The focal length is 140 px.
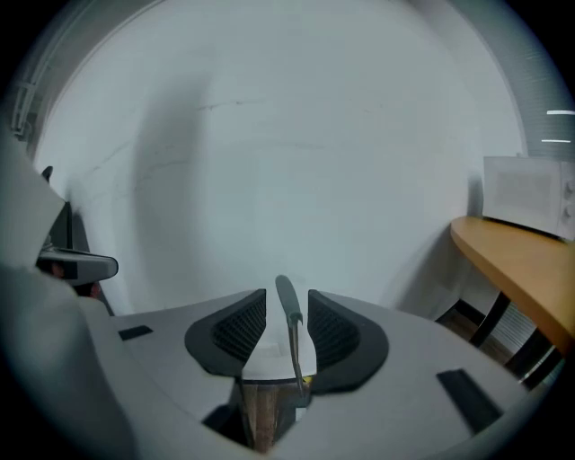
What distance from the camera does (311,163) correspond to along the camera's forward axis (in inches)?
9.92

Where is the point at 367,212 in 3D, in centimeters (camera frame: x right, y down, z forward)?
(17.8, -3.4, 28.5)

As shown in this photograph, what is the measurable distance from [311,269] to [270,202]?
0.177 meters

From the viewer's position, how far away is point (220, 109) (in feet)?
0.680

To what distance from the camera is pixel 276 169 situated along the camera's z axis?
9.82 inches

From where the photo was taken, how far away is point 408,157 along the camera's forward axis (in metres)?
0.262

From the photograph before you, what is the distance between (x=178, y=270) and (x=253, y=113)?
15.74 inches

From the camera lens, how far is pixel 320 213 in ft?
0.908

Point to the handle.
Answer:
(288, 307)

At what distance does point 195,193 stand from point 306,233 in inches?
9.78

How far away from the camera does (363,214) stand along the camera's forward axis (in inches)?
11.25

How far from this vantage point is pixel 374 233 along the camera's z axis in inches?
11.77

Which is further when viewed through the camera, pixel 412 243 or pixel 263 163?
pixel 412 243

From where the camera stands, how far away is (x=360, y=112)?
0.758 feet

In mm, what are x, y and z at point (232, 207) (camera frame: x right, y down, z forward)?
(-114, -41, 257)

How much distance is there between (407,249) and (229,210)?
1.585ft

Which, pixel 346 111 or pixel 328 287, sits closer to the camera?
pixel 346 111

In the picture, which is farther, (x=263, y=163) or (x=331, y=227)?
(x=331, y=227)
